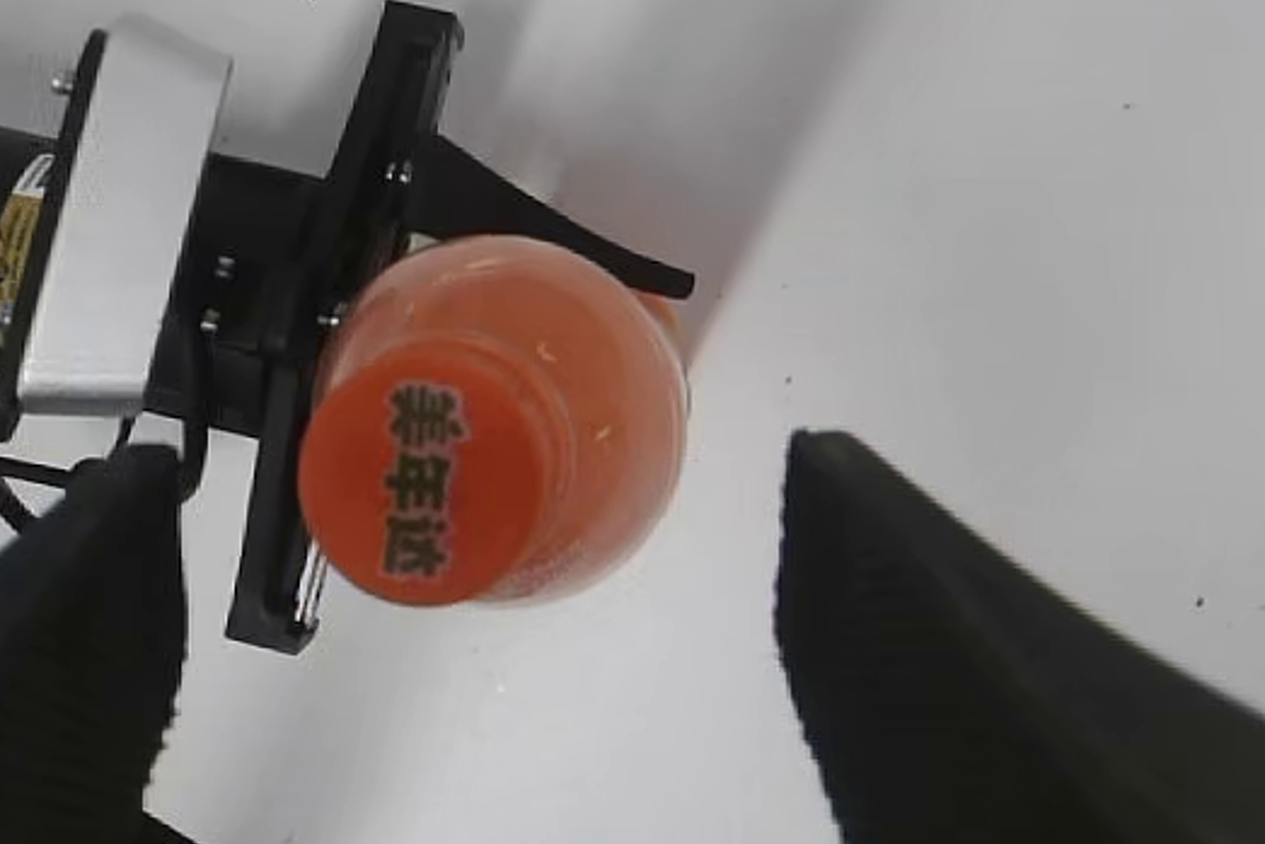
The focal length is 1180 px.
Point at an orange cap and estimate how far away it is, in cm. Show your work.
Location: (424, 470)
Opposite edges: (376, 594), (474, 349)
Size in pixels = sqrt((474 - 376)**2 + (594 - 349)**2) = 264 px
Real size ~ 2.9 cm
Distance from the camera = focal length * real size / size in pixels = 1180 * 2.9 / 264 = 13.0 cm
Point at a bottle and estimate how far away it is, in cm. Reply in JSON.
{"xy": [494, 446], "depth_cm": 13.1}
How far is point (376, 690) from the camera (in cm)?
38.0
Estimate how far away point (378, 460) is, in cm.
13.3
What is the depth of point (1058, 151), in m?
0.340
